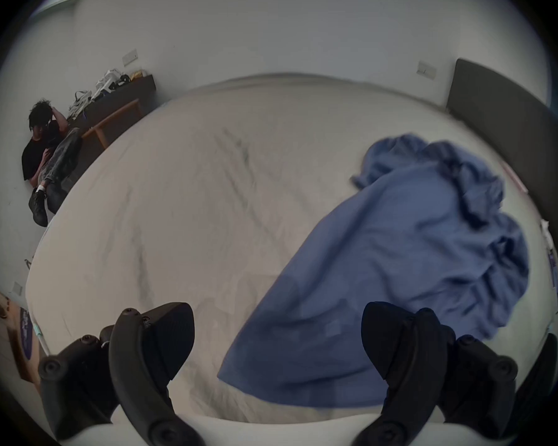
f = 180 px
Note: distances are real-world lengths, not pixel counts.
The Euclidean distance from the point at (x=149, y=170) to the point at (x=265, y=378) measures 15.4 inches.
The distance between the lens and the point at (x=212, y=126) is 15.3 inches.
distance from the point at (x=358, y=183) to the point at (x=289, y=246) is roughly 5.4 inches
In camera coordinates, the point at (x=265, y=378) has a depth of 4.1 inches.
